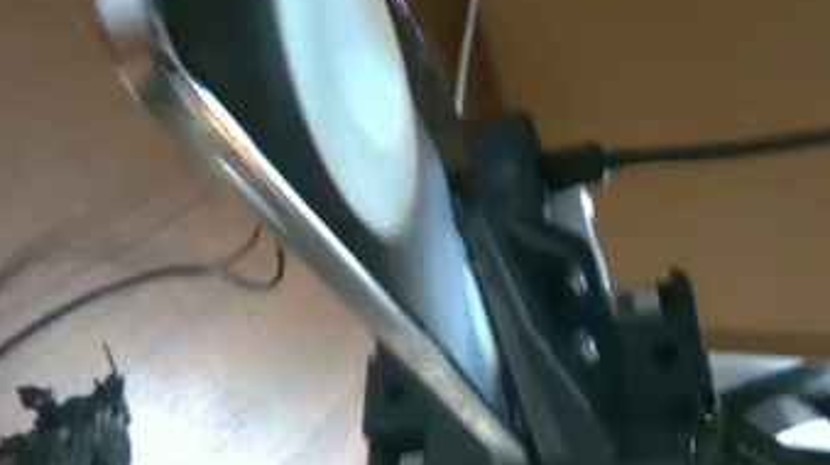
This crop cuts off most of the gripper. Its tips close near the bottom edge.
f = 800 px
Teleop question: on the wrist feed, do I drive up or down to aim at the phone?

Up

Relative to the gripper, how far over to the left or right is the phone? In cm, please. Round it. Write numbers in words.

Left by two centimetres

